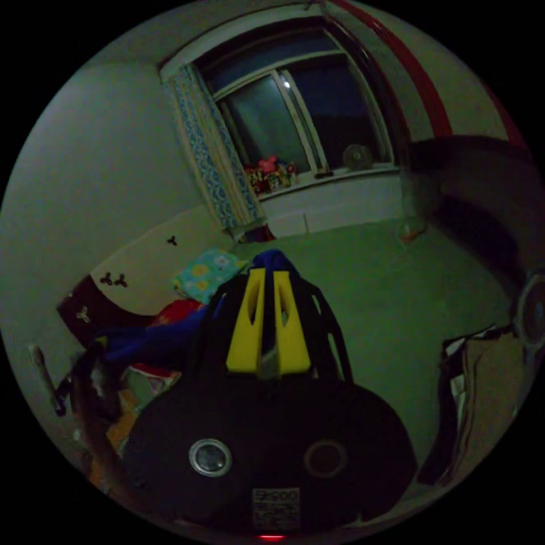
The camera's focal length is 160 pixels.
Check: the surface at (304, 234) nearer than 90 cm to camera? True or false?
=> False
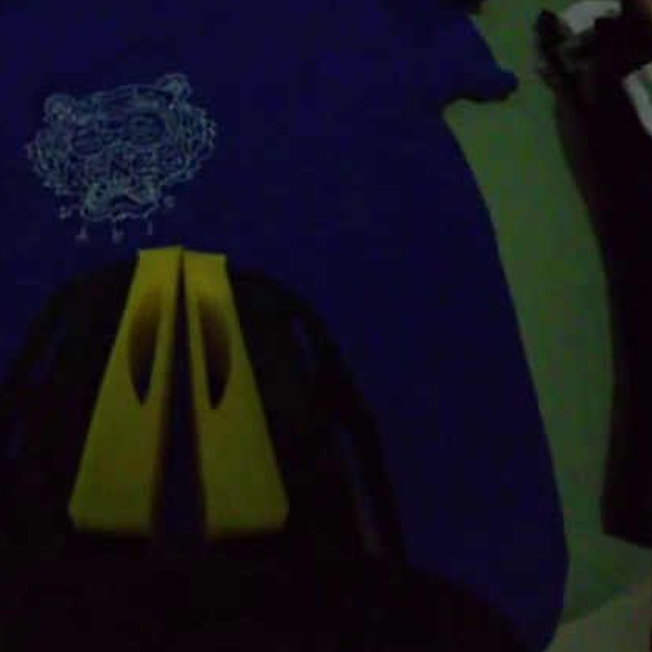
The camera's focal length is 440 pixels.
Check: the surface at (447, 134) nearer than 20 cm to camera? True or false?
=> False
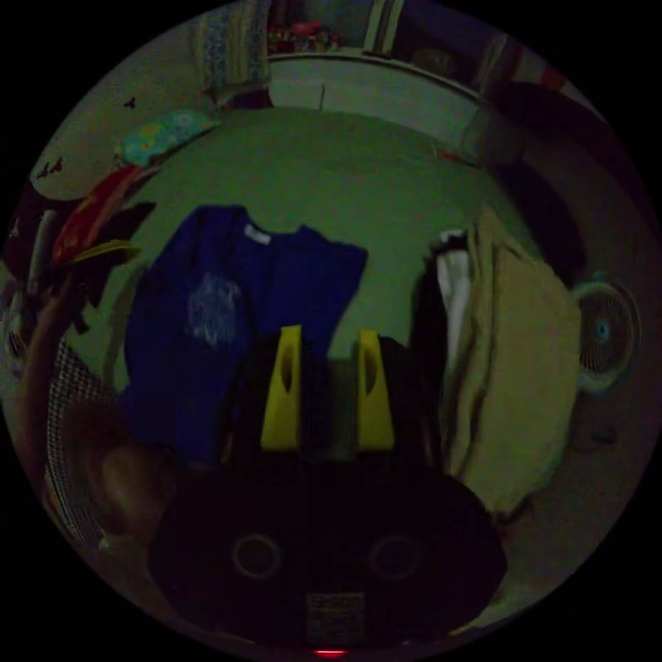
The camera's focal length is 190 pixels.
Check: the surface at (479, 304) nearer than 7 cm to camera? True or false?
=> False
